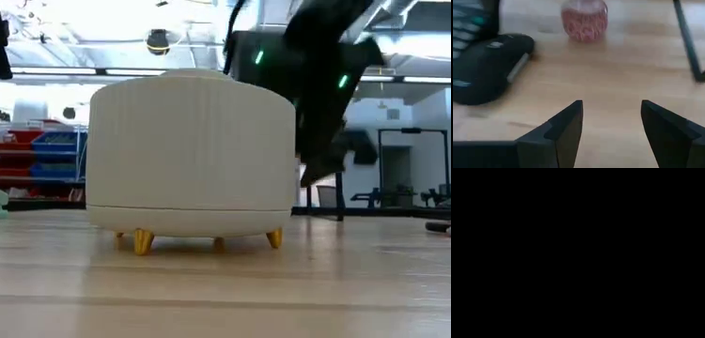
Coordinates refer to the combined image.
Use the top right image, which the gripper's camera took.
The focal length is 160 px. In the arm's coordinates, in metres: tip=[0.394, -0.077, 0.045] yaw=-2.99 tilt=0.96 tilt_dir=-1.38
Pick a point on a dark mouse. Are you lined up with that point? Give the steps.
Dark mouse: pixel (489, 67)
Spot straight below the gripper: (613, 130)
Error right in the picture ≈ -0.131 m
Error up in the picture ≈ 0.063 m
Picture right, in the arm's axes = (cos(yaw), sin(yaw)) = (cos(-2.99), sin(-2.99)) = (-0.989, -0.151)
Picture up, in the arm's axes = (-sin(yaw), cos(yaw)) = (0.151, -0.989)
Move = error right × picture right + error up × picture up = -0.131 × (-0.989, -0.151) + 0.063 × (0.151, -0.989) = (0.139, -0.043) m
New position = tip + move = (0.394, -0.077) + (0.139, -0.043) = (0.533, -0.120) m
Distance to move = √(0.139² + (-0.043)²) = 0.145 m
Lined up (within 0.02 m)? 0.145 ≥ 0.02, so no
